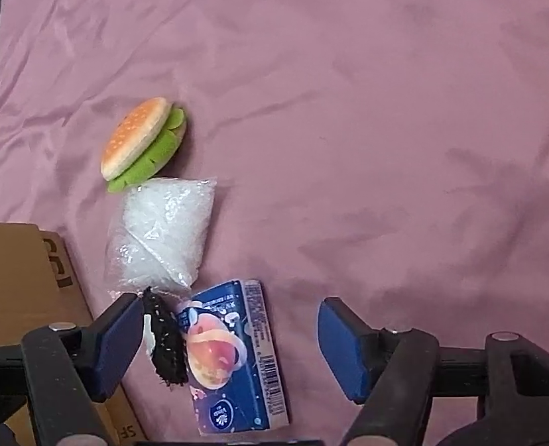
What's the depth of the box seen at 3,274 in this frame?
30.2 cm

Point to a burger plush, then give the depth in cm.
142,144, 26.0 cm

